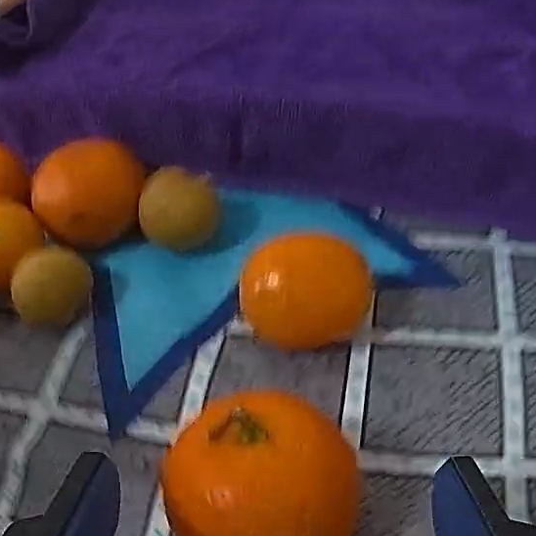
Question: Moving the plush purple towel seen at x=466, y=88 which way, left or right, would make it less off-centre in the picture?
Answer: Left.

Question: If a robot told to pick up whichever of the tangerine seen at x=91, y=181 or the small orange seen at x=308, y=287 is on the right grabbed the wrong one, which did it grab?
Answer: The tangerine.

